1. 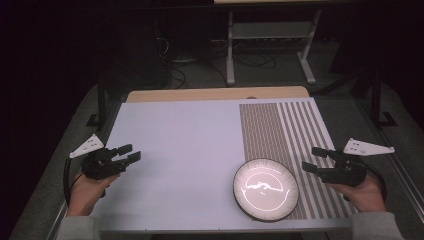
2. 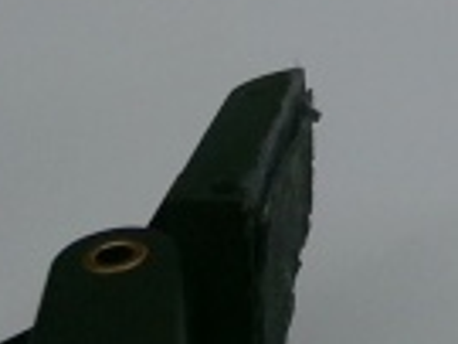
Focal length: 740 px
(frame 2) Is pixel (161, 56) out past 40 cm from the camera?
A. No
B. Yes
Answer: A
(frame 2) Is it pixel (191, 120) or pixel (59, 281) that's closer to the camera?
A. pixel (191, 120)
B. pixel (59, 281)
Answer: B
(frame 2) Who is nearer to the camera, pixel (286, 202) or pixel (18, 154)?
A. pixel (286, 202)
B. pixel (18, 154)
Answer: A
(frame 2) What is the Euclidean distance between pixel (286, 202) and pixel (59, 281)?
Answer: 2.6 cm
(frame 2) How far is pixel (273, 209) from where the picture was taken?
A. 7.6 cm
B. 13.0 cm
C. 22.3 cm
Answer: A
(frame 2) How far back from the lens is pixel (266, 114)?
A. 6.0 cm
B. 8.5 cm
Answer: B
